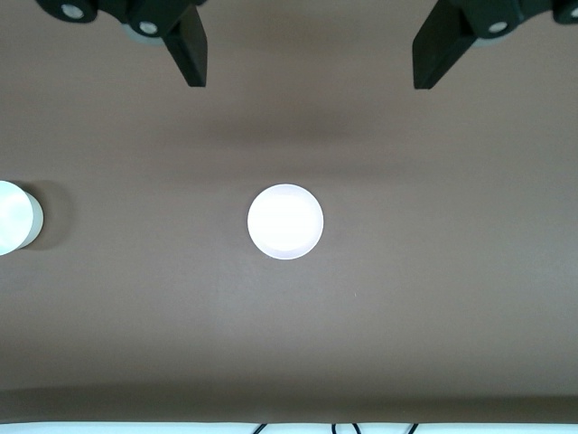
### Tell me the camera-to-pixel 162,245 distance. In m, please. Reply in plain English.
It's roughly 0.582 m from the lens.

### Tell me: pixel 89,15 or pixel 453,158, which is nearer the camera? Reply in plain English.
Pixel 89,15, I think.

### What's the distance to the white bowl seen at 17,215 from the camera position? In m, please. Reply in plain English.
Maybe 0.546 m.

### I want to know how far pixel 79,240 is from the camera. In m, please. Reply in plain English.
Around 0.578 m.

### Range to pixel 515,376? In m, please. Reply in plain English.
The depth is 0.581 m.

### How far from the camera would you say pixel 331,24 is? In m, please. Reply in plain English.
It's about 0.624 m away.

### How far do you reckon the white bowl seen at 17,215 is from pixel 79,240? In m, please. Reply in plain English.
Looks like 0.095 m.

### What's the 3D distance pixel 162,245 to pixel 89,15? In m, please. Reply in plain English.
Close to 0.520 m.

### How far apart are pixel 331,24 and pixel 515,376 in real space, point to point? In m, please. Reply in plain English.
Estimated: 0.683 m.

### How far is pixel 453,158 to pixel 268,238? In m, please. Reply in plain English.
~0.352 m

